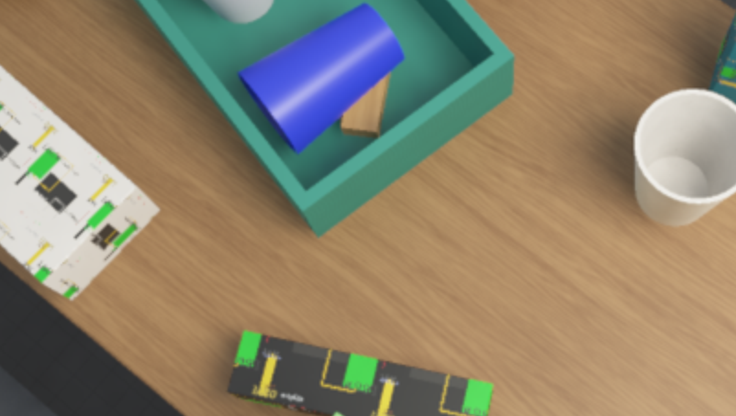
Operator: Find the depth of the cup at (691, 154).
Robot: 85.6 centimeters
Operator: For my depth test, please say which of the spot at pixel (37, 182) and the spot at pixel (35, 308) is the farther object.
Robot: the spot at pixel (35, 308)
Operator: Taking 40 centimeters as the threshold, is the spot at pixel (6, 125) beyond it from the camera? Write 1 for yes and 0 for no.
Robot: 1
Operator: Could you estimate how far the spot at pixel (144, 250) is from the camera?
Robot: 89.8 centimeters
